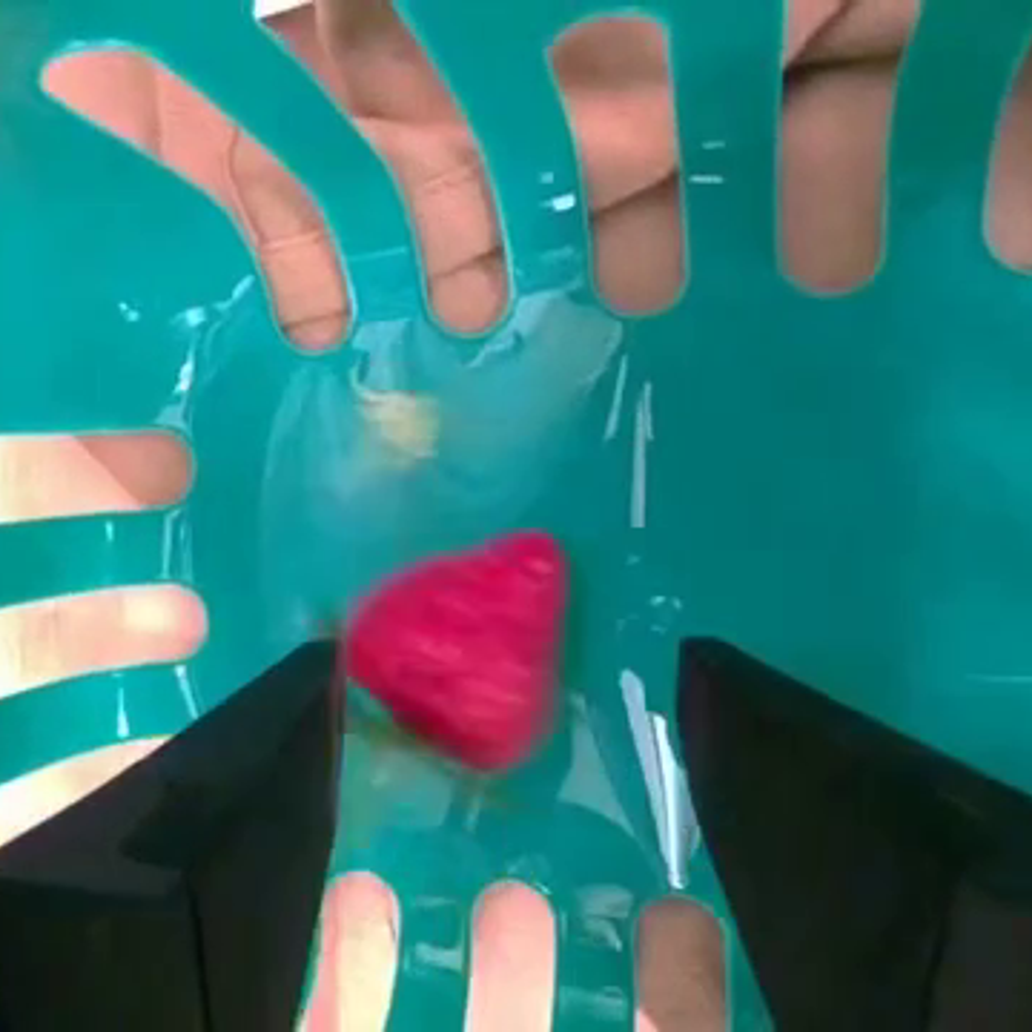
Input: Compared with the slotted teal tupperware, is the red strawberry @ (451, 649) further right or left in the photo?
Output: Left.
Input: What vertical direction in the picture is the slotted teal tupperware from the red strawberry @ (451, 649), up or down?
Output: Up.
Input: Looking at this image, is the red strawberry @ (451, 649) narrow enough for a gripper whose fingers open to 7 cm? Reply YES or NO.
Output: YES.
